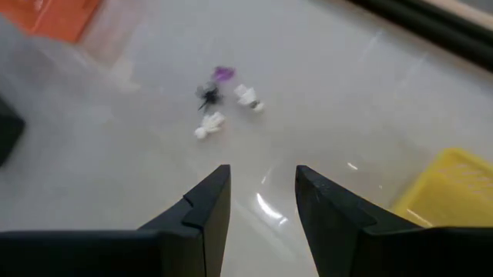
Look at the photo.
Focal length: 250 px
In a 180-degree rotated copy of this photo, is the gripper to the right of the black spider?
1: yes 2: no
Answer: 2
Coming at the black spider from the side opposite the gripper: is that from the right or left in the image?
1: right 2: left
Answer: 2
